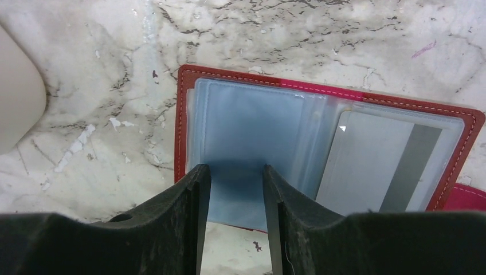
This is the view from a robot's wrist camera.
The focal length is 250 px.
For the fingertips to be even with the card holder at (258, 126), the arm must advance seventeen millimetres.
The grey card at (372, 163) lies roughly seventy-nine millimetres from the fingertips.
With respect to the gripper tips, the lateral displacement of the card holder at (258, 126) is thirteen millimetres to the right.
